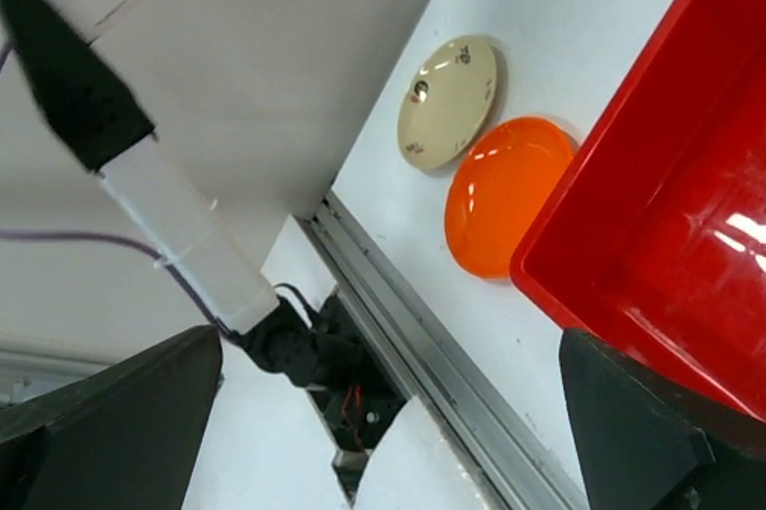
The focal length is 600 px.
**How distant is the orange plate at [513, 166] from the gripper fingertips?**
426 millimetres

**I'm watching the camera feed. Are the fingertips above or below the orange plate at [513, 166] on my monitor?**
below

